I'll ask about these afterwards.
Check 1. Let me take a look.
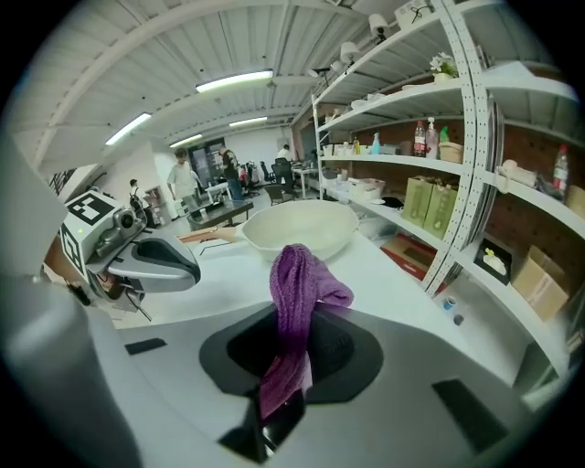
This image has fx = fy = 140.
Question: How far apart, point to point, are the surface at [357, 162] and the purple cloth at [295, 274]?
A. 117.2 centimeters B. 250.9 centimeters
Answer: B

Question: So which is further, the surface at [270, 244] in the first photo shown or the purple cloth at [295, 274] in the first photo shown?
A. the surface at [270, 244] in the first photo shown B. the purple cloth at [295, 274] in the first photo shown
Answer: A

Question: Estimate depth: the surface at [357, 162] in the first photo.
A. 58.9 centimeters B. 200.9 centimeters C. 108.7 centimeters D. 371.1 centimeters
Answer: B

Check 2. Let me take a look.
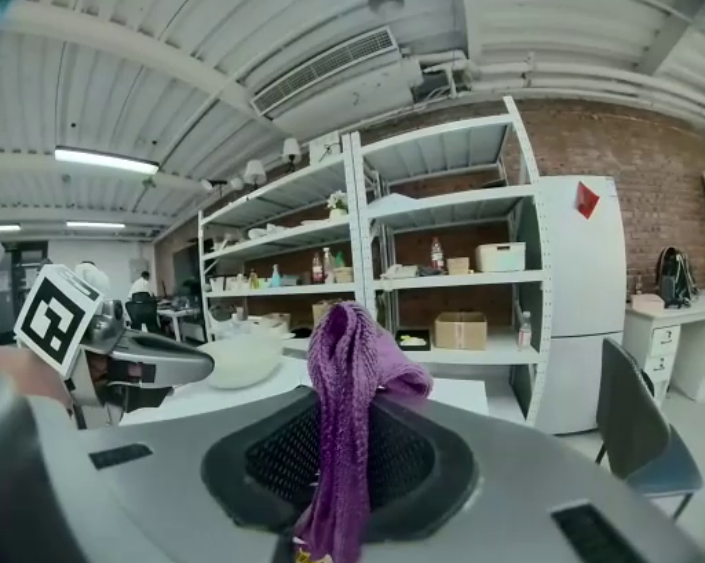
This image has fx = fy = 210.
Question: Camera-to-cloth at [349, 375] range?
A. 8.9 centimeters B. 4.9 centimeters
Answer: A

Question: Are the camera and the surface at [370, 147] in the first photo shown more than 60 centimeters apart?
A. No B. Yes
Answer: B

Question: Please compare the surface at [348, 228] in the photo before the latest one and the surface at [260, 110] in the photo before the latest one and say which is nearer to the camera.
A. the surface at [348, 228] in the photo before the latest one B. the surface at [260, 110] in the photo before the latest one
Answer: A

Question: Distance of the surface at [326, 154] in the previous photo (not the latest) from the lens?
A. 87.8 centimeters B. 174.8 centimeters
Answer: B

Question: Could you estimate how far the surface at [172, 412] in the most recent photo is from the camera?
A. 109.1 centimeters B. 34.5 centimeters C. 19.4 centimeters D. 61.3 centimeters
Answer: B

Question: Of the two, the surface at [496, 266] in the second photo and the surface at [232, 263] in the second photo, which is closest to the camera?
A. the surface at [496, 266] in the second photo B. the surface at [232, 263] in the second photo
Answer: A

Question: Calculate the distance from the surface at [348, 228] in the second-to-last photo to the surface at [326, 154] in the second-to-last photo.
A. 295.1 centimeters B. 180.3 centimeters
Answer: B

